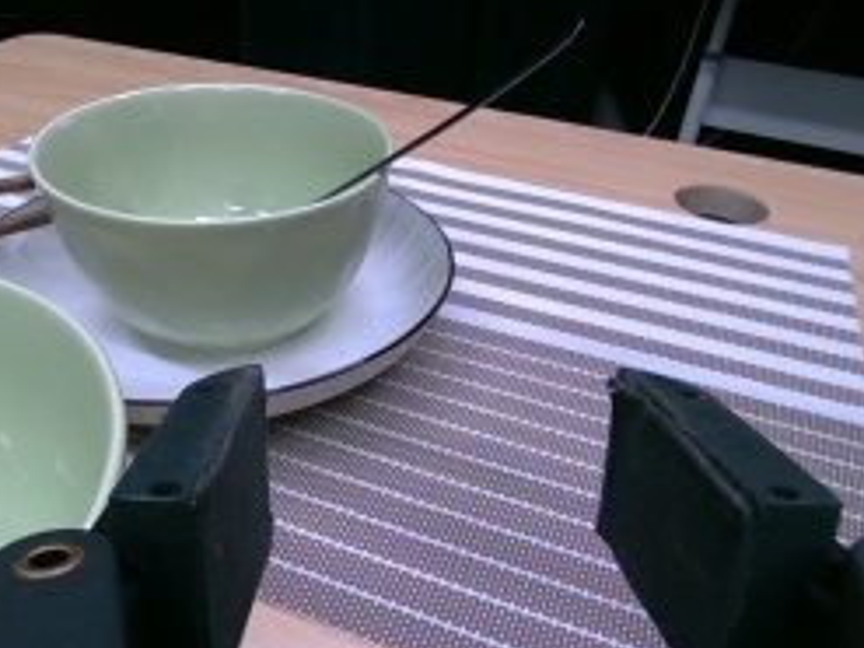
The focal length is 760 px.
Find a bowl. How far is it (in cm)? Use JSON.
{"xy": [190, 173], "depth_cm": 31.0}
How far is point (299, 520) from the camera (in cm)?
22.6
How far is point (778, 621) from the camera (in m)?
0.074
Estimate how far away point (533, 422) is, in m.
0.263
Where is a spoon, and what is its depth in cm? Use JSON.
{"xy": [355, 183], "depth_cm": 24.4}
